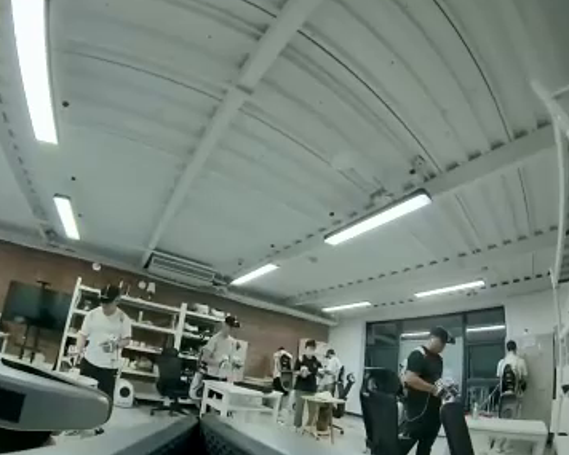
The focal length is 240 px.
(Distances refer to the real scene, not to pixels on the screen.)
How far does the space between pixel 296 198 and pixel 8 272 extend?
4.763 m

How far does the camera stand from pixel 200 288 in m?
4.634

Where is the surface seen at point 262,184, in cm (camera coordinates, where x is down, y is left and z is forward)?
(-47.6, 22.5, 276.6)

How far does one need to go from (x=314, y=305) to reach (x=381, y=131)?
4.123 metres

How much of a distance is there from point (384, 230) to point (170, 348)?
3.813 metres

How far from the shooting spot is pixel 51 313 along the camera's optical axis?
102.83 inches

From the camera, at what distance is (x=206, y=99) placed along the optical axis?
185.5cm

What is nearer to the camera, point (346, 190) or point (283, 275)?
point (346, 190)

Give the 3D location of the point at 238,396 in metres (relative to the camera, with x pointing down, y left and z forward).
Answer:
(1.762, 0.386, 2.118)

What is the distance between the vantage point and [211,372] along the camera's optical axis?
8.058 ft

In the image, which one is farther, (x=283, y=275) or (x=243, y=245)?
(x=283, y=275)

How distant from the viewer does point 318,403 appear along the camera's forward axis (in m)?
2.765

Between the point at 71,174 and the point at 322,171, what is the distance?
2.855m

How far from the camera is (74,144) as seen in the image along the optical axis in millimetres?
1922

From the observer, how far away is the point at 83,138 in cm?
189.6

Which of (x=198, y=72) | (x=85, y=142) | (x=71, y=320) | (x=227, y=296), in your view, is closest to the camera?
(x=198, y=72)

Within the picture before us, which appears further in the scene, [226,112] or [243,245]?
[243,245]

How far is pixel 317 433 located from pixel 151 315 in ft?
11.438

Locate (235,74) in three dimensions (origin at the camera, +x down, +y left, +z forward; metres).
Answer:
(-1.121, 0.280, 1.704)

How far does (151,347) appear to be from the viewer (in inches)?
131.82

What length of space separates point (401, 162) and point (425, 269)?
261.3cm

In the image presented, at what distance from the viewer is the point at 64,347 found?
94.16 inches

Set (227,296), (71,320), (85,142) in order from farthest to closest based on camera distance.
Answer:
1. (227,296)
2. (71,320)
3. (85,142)
